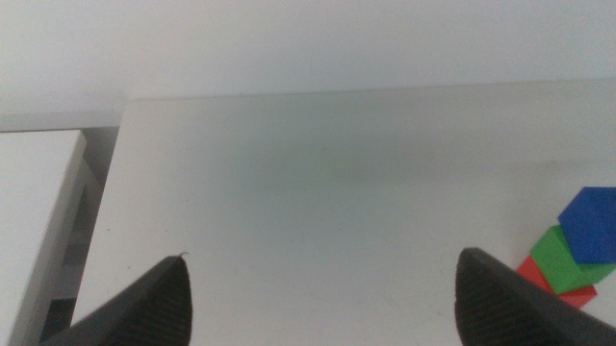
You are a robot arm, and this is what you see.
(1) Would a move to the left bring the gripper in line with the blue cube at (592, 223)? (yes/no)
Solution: no
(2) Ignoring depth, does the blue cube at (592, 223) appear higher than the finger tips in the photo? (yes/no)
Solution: Yes.
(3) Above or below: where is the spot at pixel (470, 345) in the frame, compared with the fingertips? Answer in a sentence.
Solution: The spot at pixel (470, 345) appears below the fingertips in the frame.
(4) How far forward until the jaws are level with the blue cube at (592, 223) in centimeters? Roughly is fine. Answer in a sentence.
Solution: The forward offset of the blue cube at (592, 223) from the gripper's fingertips along the tool axis is 23 centimetres.
